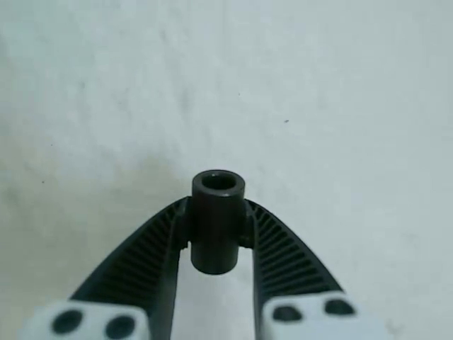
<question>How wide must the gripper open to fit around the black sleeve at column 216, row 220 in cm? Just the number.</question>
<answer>2.2</answer>
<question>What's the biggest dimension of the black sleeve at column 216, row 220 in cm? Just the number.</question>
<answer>4.1</answer>
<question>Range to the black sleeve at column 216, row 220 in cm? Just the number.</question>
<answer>11.6</answer>
